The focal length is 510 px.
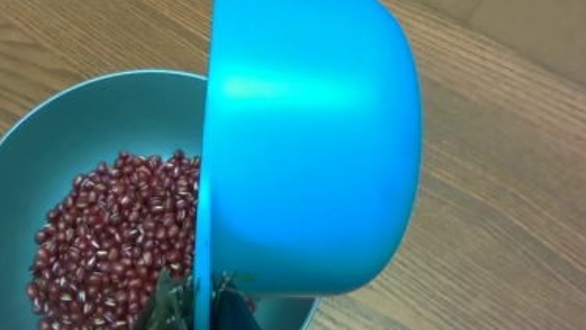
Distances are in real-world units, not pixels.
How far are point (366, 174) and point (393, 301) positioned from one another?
0.266 m

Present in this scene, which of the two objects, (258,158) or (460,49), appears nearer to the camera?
(258,158)

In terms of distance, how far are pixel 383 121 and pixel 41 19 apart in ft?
1.281

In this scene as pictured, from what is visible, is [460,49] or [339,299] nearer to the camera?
[339,299]

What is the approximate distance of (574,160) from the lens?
41.7 cm

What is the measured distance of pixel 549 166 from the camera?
41.0 cm

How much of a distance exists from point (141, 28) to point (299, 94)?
355mm

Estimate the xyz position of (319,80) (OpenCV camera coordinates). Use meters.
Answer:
(0.004, -0.014, 0.087)

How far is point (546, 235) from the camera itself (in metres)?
0.381

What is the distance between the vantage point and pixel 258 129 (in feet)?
0.276

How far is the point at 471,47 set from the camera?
0.455 m

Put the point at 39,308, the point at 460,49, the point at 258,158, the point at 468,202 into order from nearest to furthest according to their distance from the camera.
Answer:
the point at 258,158
the point at 39,308
the point at 468,202
the point at 460,49

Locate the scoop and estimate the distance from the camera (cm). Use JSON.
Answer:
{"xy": [314, 138], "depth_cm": 8.7}

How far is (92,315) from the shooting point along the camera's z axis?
0.247m

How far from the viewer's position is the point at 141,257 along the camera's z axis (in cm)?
26.0

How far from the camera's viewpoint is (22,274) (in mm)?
248

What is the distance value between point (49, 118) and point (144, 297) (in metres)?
0.104

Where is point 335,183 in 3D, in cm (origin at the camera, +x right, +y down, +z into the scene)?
(0.7, 0.3, 8.8)
